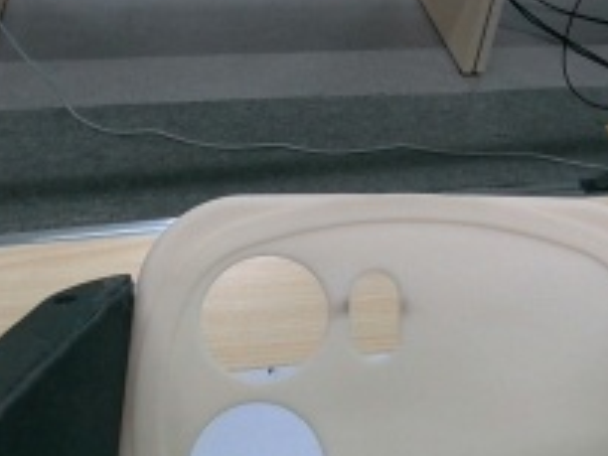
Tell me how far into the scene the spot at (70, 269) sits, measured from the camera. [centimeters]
31.4
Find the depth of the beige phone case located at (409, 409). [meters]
0.088
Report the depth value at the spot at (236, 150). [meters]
1.409
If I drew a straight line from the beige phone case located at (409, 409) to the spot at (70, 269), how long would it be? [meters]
0.258
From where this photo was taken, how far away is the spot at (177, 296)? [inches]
3.6
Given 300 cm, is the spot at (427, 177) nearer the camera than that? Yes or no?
Yes
